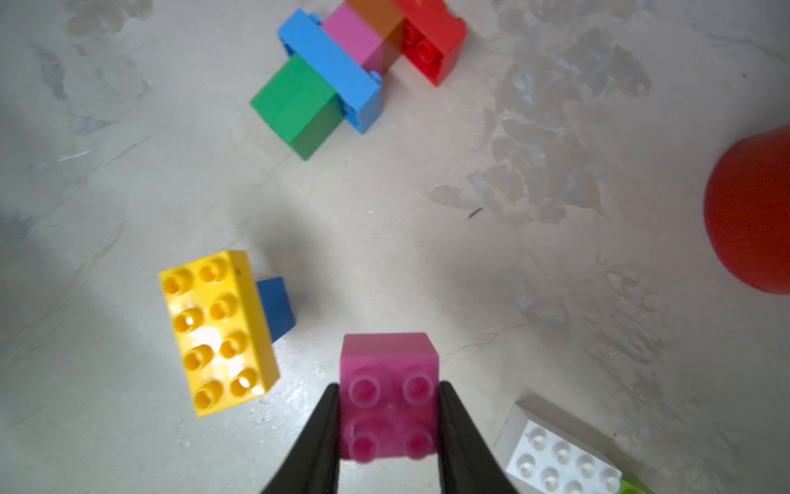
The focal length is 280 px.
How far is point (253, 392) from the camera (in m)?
0.12
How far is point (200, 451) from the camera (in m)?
0.18
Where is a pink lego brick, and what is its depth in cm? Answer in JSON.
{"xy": [391, 362], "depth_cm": 8.3}
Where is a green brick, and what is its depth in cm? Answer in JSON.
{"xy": [297, 103], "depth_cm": 15.8}
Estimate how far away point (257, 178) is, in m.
0.19
